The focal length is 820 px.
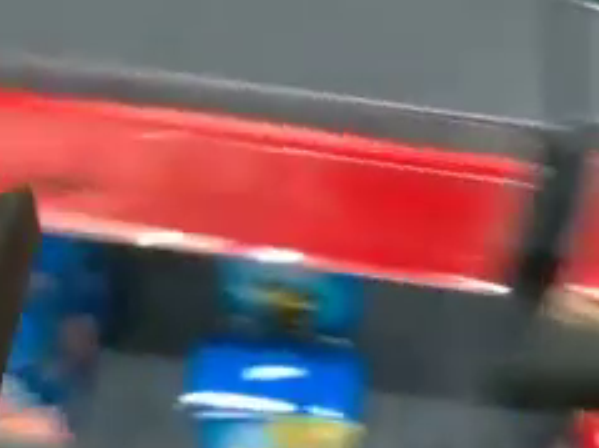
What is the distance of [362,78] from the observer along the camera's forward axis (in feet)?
0.729

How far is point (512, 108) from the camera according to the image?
0.215 meters

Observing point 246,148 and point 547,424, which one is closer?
point 246,148

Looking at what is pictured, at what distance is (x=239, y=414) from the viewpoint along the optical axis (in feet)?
1.620

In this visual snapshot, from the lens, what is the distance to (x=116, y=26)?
0.235m

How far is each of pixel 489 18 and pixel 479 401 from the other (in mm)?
422

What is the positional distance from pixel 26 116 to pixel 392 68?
3.96 inches

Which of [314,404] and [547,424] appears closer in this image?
[314,404]

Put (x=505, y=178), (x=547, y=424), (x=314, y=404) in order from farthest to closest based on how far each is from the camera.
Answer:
(x=547, y=424), (x=314, y=404), (x=505, y=178)

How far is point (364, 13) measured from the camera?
23.5 centimetres

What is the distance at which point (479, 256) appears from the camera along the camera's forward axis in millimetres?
227

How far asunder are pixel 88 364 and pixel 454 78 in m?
0.456

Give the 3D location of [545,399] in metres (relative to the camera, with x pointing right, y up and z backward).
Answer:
(0.181, -0.130, -0.600)

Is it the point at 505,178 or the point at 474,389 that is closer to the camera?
the point at 505,178

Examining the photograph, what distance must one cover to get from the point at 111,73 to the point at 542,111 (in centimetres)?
11.6

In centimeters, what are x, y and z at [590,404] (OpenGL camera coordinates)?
(21.4, -13.3, -59.6)

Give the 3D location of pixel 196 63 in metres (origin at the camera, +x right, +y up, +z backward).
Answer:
(-0.028, 0.044, -0.226)

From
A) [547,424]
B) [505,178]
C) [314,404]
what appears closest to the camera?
[505,178]

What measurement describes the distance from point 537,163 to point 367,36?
2.33 inches

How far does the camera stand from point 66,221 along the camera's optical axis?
0.786 ft

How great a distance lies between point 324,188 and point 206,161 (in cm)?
3.3

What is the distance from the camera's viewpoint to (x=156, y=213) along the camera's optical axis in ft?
0.765

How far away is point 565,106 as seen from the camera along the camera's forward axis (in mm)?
215
